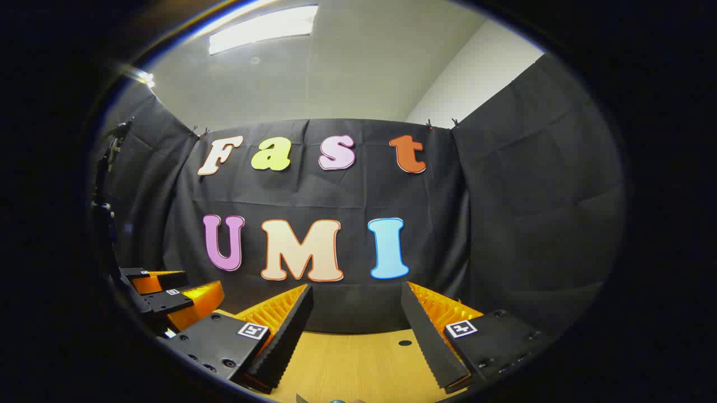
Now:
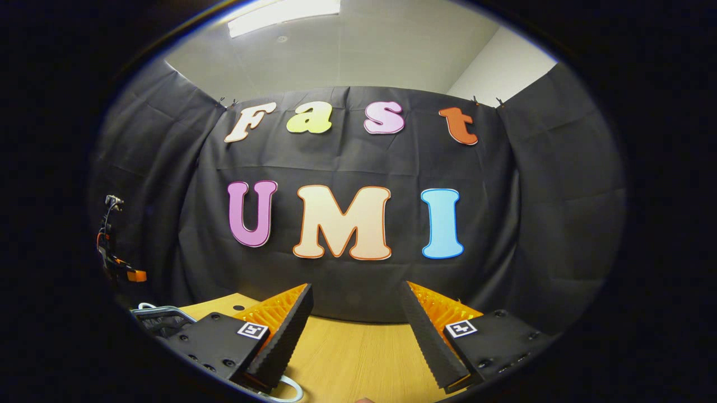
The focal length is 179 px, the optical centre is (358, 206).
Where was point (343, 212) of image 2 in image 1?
[300, 243]
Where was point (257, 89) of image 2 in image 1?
[230, 115]
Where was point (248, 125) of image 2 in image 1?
[218, 159]
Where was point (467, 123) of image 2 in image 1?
[417, 150]
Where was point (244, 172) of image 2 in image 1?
[216, 206]
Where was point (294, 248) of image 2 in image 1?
[262, 272]
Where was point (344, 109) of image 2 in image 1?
[302, 145]
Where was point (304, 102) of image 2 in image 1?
[267, 137]
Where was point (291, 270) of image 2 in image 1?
[261, 290]
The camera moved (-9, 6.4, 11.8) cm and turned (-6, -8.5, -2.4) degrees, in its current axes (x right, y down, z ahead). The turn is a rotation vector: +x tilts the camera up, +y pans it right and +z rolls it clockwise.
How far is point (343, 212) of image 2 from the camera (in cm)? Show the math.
In image 1: (300, 243)
Lens distortion: too large to triangulate
Depth ≈ 66.7 cm
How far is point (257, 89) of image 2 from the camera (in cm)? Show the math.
In image 1: (230, 115)
Lens distortion: too large to triangulate
Depth ≈ 180.8 cm
